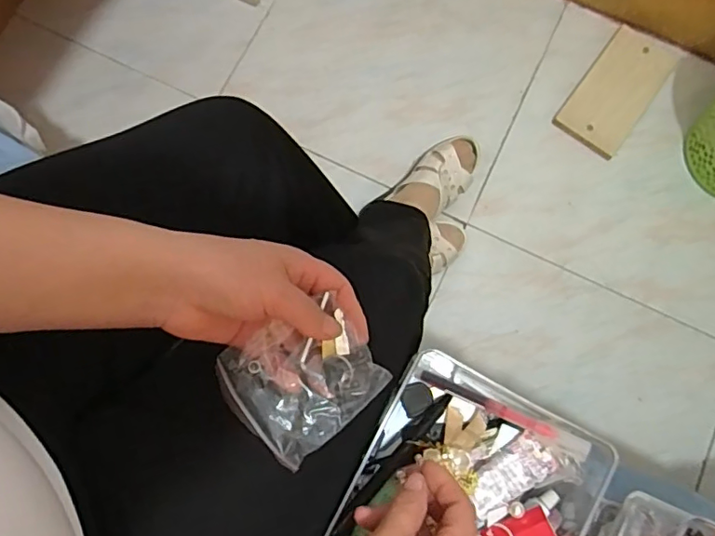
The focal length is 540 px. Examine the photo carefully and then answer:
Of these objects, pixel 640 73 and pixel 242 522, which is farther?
pixel 640 73

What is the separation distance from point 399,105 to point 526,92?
0.785ft

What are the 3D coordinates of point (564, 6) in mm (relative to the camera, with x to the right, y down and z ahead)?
(406, -513, 1066)

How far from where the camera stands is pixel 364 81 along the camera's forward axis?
3.296 ft

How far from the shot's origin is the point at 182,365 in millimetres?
400

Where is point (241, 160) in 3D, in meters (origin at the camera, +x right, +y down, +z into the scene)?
(-0.102, -0.095, 0.480)

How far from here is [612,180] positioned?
3.196ft

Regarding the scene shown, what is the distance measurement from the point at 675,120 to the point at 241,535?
105.4cm

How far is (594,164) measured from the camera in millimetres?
983

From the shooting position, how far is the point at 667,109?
3.366 feet

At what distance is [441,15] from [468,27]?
5.7 cm

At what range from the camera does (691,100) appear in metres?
1.041

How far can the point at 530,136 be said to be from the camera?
0.996 m

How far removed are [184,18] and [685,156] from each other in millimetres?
964

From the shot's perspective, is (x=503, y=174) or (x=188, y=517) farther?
(x=503, y=174)

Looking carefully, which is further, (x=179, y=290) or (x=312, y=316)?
(x=312, y=316)

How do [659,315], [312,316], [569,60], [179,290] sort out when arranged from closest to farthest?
[179,290] → [312,316] → [659,315] → [569,60]

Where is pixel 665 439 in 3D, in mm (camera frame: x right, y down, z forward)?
(503, 281, 890)

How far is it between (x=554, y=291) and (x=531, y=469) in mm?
563

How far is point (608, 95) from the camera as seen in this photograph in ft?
3.310

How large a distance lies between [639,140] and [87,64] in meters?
1.018

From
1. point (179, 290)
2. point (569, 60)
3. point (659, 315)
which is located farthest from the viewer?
point (569, 60)

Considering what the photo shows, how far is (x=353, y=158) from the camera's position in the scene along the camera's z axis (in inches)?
38.46
